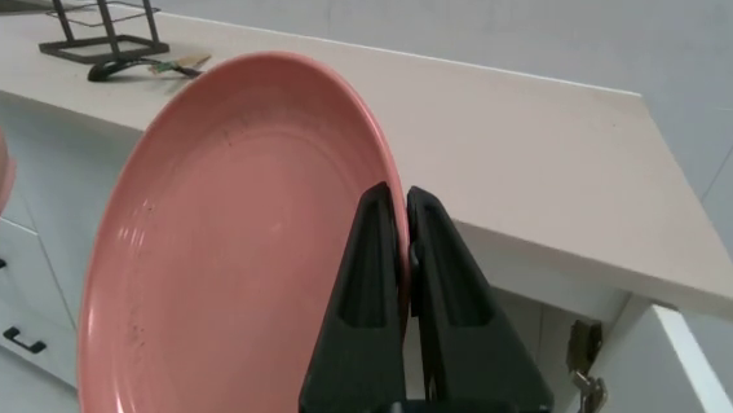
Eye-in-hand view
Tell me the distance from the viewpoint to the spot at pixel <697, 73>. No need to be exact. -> Roughly 27 in.
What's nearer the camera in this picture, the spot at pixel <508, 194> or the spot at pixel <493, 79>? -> The spot at pixel <508, 194> is the nearer one.
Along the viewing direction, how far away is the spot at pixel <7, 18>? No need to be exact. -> Roughly 35 in from the viewpoint.
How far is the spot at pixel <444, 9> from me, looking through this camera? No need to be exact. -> 32 in, roughly.
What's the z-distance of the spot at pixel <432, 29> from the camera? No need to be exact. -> Approximately 33 in.
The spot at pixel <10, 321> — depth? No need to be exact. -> I'd say 36 in.
